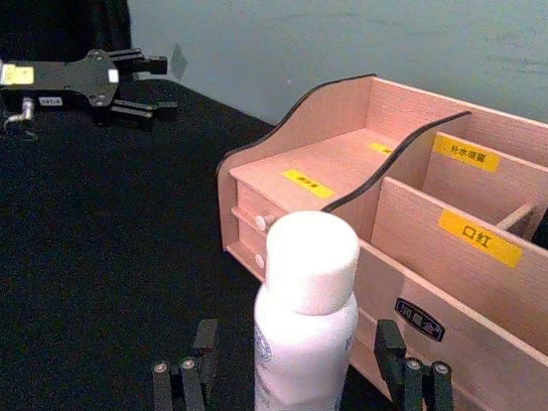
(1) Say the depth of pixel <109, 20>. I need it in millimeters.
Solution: About 892 mm.
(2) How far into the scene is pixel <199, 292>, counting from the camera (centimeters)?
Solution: Somewhere near 32.2 cm.
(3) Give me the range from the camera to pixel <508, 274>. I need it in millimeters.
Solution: Close to 223 mm.
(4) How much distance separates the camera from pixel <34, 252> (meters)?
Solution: Depth: 0.361 m.
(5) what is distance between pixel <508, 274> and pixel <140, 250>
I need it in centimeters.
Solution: They're about 29.8 cm apart.
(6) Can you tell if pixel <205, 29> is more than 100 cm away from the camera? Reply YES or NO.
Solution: NO
